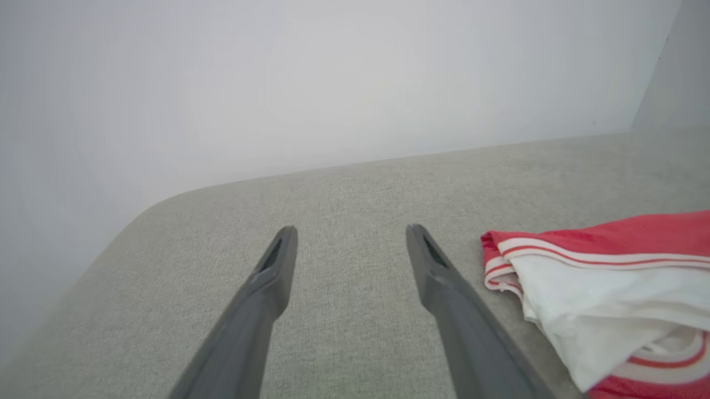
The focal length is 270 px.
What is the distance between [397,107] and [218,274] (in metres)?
0.453

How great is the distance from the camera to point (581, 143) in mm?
396

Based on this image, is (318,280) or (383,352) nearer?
(383,352)

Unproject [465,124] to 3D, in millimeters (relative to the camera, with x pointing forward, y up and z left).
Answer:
(603, 143, -246)

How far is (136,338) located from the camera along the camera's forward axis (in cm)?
22.0

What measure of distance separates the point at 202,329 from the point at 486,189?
31.2 cm

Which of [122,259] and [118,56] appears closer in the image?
[122,259]

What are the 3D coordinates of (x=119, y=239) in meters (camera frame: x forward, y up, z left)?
(0.375, -0.071, 0.329)

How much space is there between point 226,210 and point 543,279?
0.355 m

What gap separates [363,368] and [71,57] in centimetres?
66.5

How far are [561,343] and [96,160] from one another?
30.89 inches

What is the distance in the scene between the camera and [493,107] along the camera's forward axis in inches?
23.22

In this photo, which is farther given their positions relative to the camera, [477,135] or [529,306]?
[477,135]

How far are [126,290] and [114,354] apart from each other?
8.0 cm

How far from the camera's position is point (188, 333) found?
0.214m

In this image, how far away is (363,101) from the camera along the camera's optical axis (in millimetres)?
554

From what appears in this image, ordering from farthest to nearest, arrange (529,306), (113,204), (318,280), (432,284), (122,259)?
(113,204) → (122,259) → (318,280) → (529,306) → (432,284)

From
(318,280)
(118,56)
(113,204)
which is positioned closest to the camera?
(318,280)

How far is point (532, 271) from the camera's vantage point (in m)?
0.188

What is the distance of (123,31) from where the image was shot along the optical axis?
17.37 inches

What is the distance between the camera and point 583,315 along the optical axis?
153 millimetres

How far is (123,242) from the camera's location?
0.360 metres

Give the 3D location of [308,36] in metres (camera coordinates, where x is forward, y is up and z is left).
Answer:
(0.481, 0.270, 0.080)
